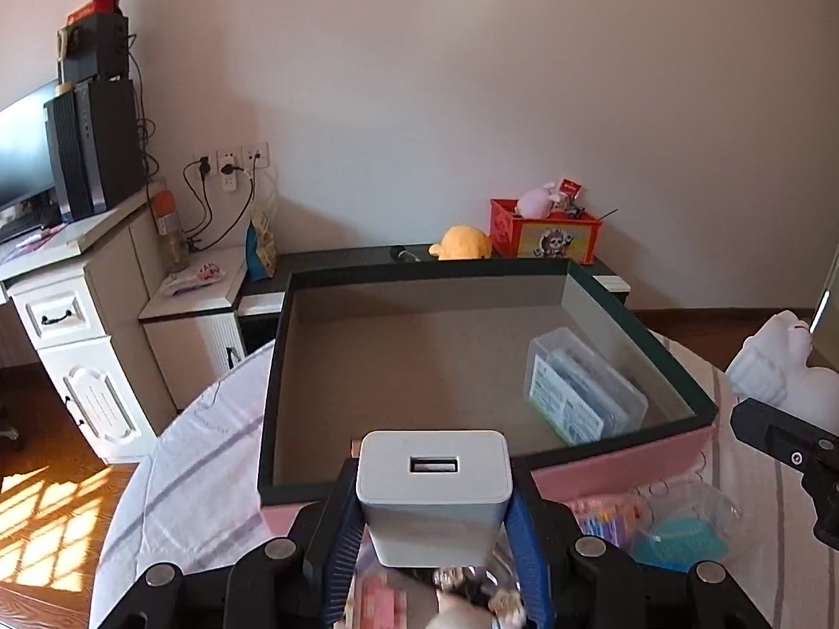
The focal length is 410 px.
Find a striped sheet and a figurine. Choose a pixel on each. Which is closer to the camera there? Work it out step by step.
Striped sheet: at (187, 507), depth: about 21.4 cm
Figurine: at (463, 242), depth: about 112.4 cm
Depths: 21.4 < 112.4
Closer to the camera: striped sheet
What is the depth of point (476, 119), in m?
1.163
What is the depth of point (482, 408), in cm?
29.6
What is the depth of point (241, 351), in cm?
105.6
